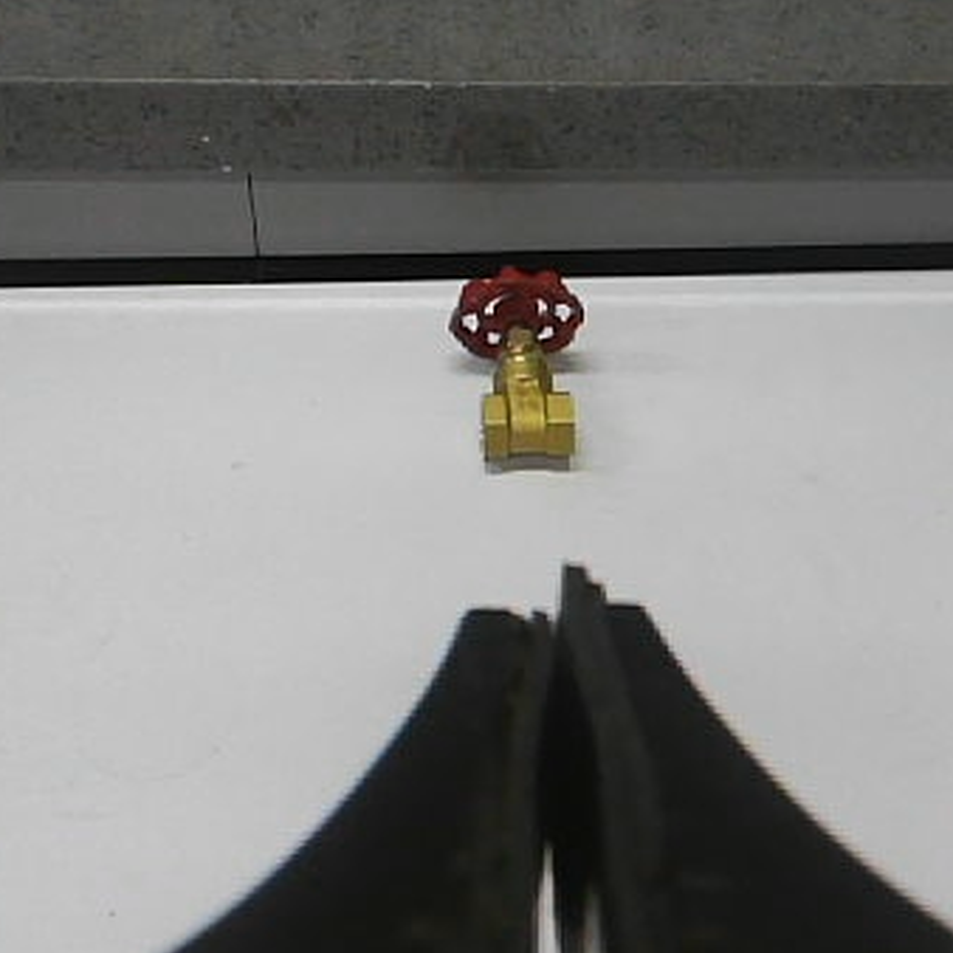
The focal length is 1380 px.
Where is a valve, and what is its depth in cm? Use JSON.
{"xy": [520, 317], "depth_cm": 53.6}
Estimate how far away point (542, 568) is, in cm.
47.3
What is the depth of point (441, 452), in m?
0.516
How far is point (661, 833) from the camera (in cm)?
8.1
